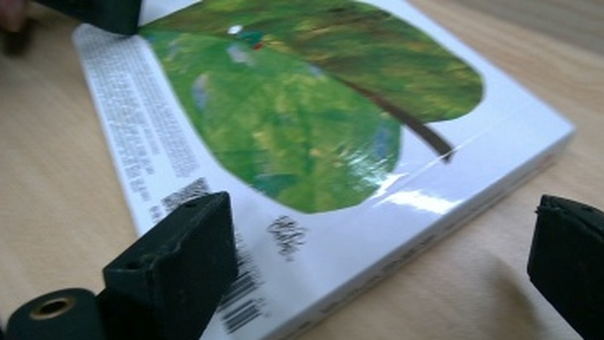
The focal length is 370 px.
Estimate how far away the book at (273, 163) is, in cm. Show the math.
True size: about 13.1 cm
Opposite edges: (132, 212), (513, 80)
Size in pixels = sqrt((513 - 132)^2 + (212 - 80)^2) = 403 px
Depth = focal length * true size / size in pixels = 370 * 13.1 / 403 = 12.0 cm
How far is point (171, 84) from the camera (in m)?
0.140
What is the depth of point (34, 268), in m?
0.126
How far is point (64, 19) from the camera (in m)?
0.196
